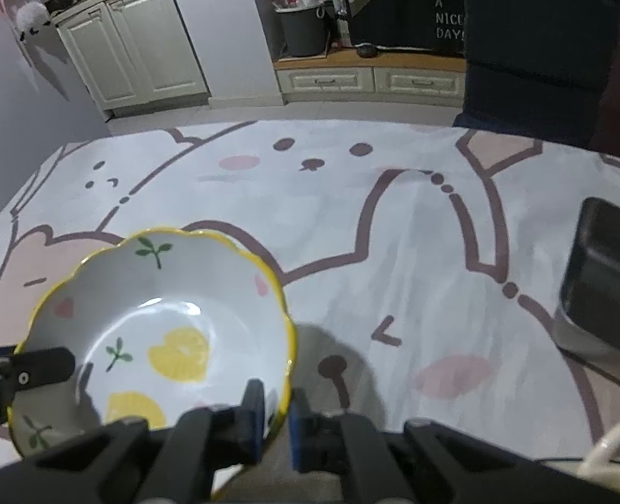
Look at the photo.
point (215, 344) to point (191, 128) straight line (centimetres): 42.8
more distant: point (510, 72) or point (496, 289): point (510, 72)
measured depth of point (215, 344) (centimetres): 18.4
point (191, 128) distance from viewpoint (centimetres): 53.0
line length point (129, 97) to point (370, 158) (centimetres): 255.2
